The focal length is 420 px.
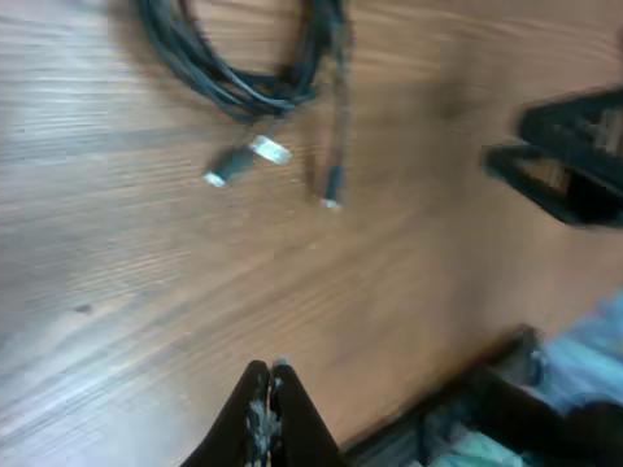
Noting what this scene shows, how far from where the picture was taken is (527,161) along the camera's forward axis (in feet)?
1.025

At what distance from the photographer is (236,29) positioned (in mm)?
241

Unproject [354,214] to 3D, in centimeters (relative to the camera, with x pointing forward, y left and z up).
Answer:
(33.6, -3.3, 1.5)

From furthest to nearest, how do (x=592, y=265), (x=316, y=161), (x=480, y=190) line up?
(x=592, y=265) → (x=480, y=190) → (x=316, y=161)

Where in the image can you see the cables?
[247,77]

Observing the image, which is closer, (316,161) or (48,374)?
(48,374)

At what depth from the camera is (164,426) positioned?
0.870ft

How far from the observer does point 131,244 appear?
0.228 metres

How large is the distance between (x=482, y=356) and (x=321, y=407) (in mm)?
258

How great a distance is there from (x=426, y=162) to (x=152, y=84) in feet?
0.807

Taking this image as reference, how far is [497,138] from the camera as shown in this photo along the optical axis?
1.464 feet

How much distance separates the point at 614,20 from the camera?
1.843ft

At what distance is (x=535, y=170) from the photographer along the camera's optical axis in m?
0.312

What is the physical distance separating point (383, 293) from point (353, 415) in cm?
11.7

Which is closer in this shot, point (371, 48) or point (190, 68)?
point (190, 68)

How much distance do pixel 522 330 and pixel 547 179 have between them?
33.8 cm

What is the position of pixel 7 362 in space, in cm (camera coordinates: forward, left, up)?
(19.9, 15.4, -6.5)

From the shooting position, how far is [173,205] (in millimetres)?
239
